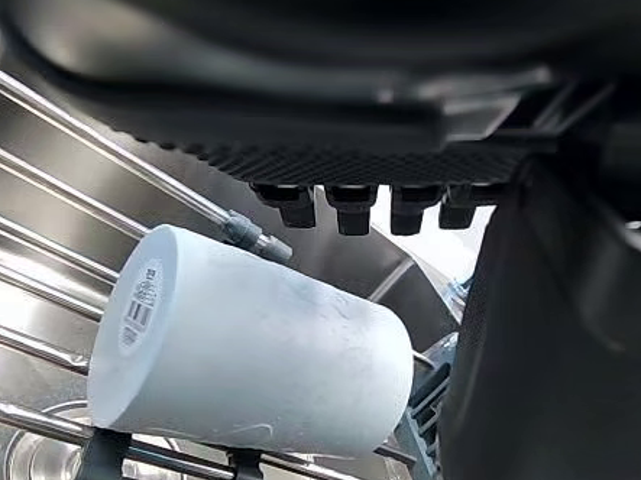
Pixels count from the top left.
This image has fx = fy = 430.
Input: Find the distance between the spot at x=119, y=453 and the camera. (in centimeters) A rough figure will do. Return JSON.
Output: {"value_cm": 14}
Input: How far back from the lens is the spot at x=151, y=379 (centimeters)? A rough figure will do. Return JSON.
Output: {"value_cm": 13}
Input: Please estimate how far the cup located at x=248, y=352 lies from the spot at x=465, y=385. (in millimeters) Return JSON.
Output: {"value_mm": 93}
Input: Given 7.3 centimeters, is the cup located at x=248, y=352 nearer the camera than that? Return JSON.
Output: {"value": false}
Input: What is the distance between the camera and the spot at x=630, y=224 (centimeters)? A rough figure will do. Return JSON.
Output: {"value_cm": 4}
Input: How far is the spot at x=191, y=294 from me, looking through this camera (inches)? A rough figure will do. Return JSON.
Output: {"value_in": 5}
